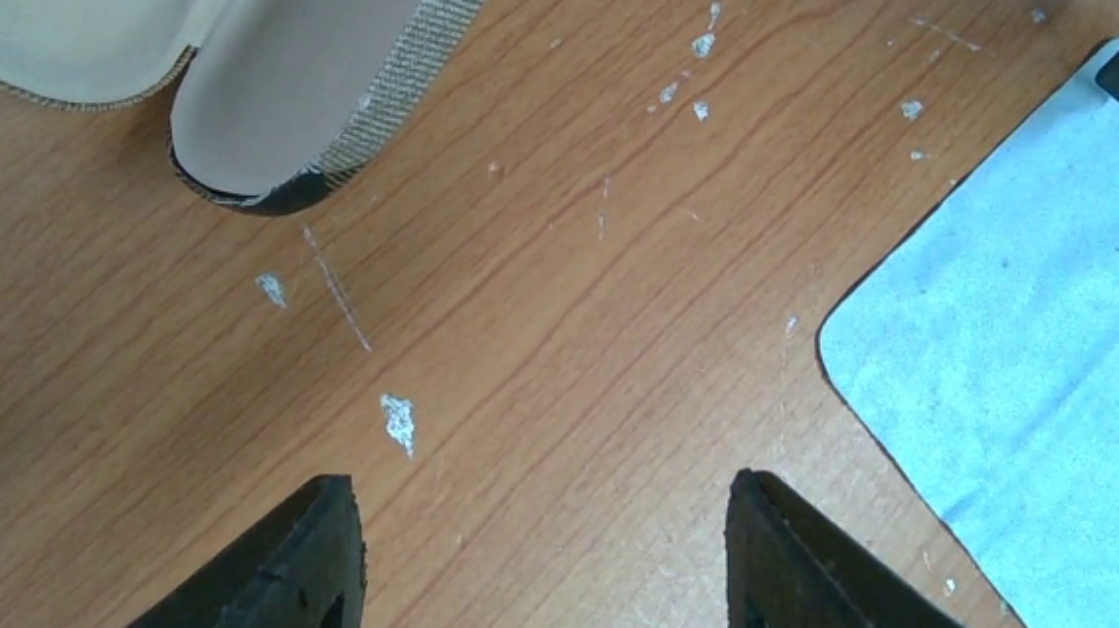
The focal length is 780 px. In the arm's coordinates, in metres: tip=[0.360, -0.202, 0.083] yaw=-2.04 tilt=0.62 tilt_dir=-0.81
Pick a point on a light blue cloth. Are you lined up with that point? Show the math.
Light blue cloth: pixel (1001, 354)
Going straight down, the gripper lands at: (463, 453)
Gap right in the image ≈ 0.139 m
Gap up in the image ≈ 0.021 m
Image right, in the arm's axes = (cos(yaw), sin(yaw)) = (cos(-2.04), sin(-2.04)) = (-0.452, -0.892)
Image up, in the arm's axes = (-sin(yaw), cos(yaw)) = (0.892, -0.452)
Move = gap right × image right + gap up × image up = 0.139 × (-0.452, -0.892) + 0.021 × (0.892, -0.452) = (-0.044, -0.133) m
Goal = tip + move = (0.360, -0.202) + (-0.044, -0.133) = (0.316, -0.335) m
Distance to move = √((-0.044)² + (-0.133)²) = 0.140 m
Lined up (within 0.02 m)? 0.140 ≥ 0.02, so no
